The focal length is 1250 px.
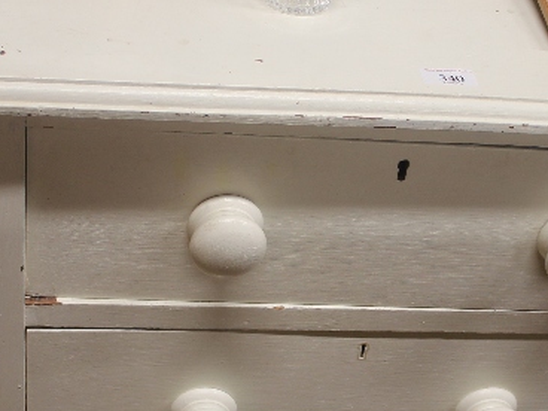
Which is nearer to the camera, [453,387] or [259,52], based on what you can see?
[259,52]

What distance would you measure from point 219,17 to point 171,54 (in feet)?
0.23

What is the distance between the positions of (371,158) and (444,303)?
0.52ft

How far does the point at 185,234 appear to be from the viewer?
3.04 feet

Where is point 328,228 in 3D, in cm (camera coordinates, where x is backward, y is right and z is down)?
(-94, 4, 2)

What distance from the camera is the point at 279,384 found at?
1041 millimetres

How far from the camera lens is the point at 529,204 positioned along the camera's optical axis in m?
0.94

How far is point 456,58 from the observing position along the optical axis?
92 cm

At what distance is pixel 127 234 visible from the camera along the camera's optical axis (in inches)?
36.4

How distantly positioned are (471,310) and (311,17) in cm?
27

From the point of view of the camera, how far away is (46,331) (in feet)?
3.21

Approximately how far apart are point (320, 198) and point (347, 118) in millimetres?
92

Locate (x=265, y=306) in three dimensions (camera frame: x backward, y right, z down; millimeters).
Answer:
(-980, -6, 79)

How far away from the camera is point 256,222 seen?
913 mm

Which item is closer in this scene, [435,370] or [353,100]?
[353,100]

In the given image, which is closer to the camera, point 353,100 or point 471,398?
point 353,100

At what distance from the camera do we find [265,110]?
0.84 meters

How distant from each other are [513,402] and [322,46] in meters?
0.37

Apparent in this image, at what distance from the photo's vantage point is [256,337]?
101cm

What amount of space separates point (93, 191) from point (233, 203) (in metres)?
0.10

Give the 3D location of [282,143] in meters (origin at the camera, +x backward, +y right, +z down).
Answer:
(-0.89, 0.01, -0.04)
